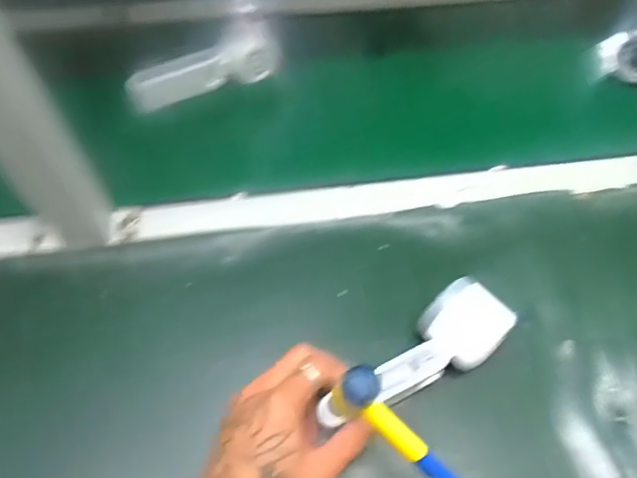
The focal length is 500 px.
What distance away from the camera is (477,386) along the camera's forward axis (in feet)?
1.33

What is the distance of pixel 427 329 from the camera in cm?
39.9

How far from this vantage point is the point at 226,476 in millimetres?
309

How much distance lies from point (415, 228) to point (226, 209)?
18.6 centimetres

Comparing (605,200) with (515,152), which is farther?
(515,152)

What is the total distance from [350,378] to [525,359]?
0.581ft

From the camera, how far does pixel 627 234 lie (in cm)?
47.5

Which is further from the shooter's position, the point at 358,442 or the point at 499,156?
the point at 499,156

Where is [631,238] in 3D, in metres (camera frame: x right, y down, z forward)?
(0.297, 0.000, 0.473)

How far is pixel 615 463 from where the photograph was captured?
0.38 metres

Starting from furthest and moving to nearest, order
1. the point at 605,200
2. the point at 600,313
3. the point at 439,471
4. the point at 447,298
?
the point at 605,200
the point at 600,313
the point at 447,298
the point at 439,471

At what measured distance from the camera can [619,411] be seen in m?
0.39

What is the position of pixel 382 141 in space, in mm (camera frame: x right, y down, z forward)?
(120, -180, 925)

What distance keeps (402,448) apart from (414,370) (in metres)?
0.07

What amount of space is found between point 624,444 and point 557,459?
5.6 centimetres

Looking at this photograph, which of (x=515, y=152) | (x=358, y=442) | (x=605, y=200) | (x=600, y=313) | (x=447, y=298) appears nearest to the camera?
(x=358, y=442)

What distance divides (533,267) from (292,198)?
0.791 feet

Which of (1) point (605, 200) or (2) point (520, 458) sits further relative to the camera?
(1) point (605, 200)

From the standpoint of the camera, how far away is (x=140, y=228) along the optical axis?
0.47m

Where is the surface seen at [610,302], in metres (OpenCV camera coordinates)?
(0.262, 0.057, 0.447)

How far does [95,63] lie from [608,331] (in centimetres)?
80.3

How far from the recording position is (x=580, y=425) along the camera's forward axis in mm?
387

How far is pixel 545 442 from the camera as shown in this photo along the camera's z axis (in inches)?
14.95
